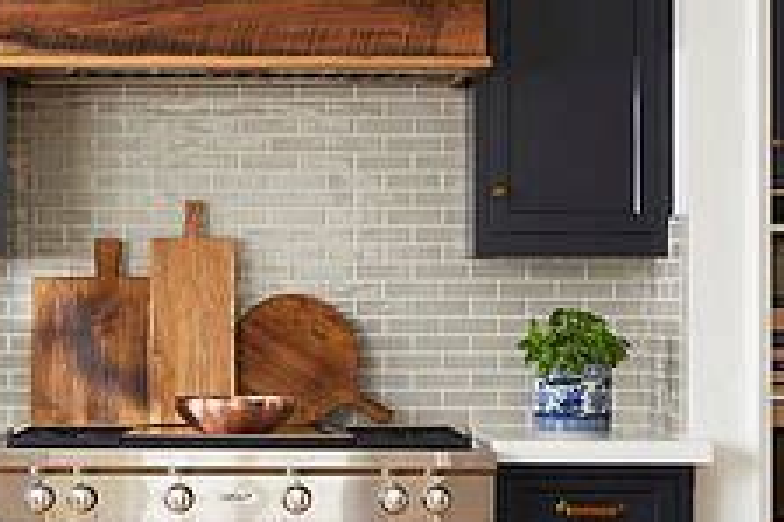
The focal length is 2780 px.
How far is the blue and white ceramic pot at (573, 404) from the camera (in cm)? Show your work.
Edge pixels: (532, 400), (613, 400)
Real size ≈ 18.6 cm
Apparent size = 613 − 532 = 81 px
Depth = focal length × real size / apparent size = 2780 × 18.6 / 81 = 638.4 cm
